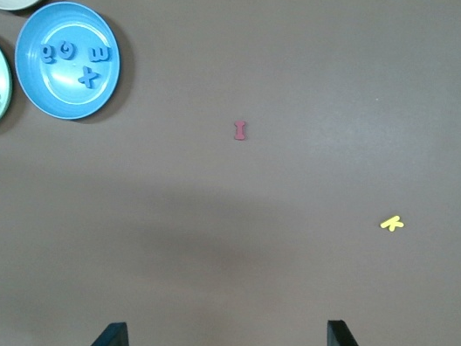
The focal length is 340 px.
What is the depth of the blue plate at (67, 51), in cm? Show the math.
True size ≈ 19.3 cm
Opposite edges: (15, 60), (119, 60)
Apparent size = 119 − 15 = 104 px
Depth = focal length × true size / apparent size = 340 × 19.3 / 104 = 63.1 cm
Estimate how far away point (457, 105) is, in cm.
54.1
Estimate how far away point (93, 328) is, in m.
0.68
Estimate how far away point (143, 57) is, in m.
0.60
